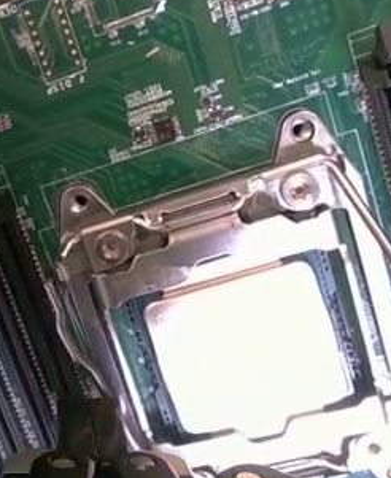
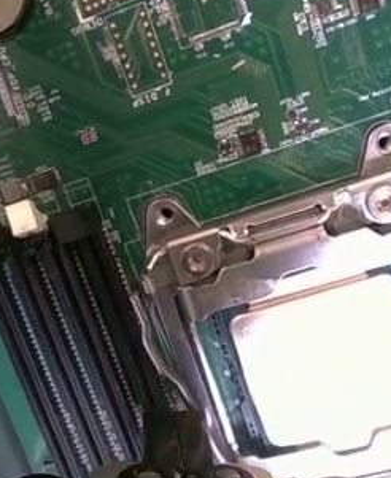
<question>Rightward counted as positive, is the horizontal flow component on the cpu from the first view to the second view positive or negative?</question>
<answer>positive</answer>
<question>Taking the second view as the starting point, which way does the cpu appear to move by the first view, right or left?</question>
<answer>left</answer>
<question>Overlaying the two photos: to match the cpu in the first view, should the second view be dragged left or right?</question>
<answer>left</answer>
